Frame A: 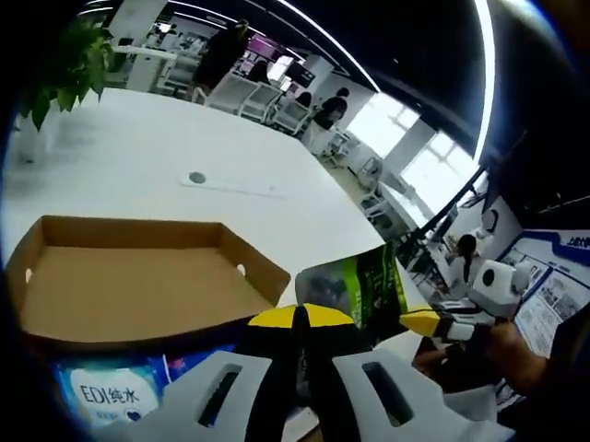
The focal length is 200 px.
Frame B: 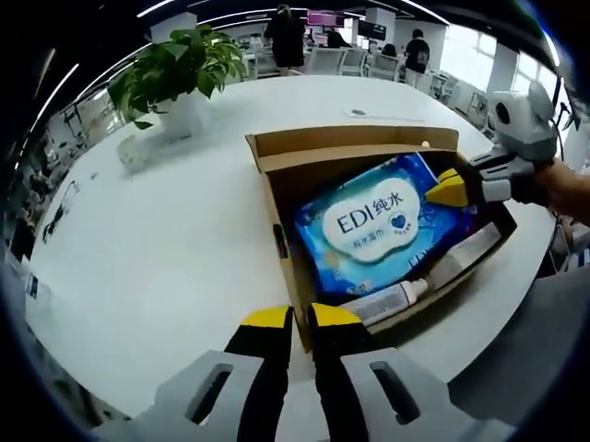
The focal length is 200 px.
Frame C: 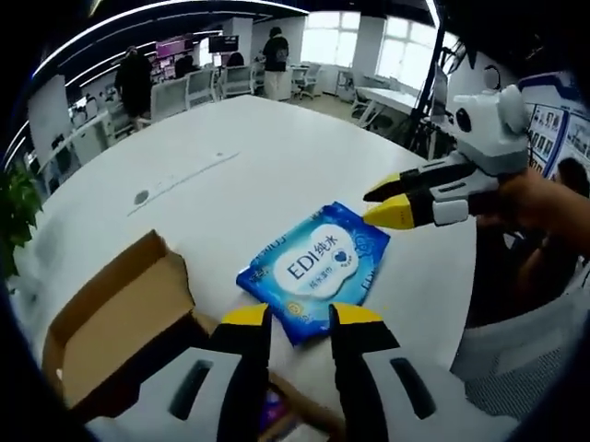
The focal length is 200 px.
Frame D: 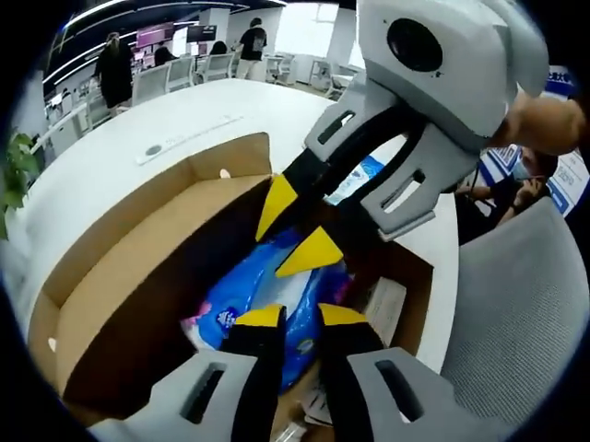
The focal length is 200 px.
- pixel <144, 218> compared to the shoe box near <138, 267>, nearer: the shoe box near <138, 267>
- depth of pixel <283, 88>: 0.73 m
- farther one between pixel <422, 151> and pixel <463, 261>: pixel <463, 261>
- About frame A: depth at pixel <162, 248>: 0.22 m
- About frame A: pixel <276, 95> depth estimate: 2.23 m
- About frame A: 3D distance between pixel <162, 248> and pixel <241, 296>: 0.14 m
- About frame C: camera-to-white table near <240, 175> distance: 0.37 m
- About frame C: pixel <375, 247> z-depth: 0.24 m
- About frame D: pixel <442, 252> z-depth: 0.25 m
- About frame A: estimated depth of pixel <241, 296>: 0.18 m
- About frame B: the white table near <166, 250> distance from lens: 0.23 m
